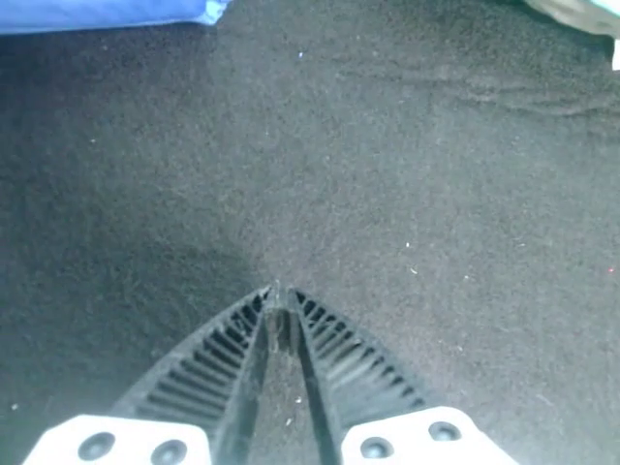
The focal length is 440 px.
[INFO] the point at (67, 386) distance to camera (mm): 128
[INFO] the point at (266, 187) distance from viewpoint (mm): 152
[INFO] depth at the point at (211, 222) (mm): 145
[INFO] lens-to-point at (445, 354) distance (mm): 154
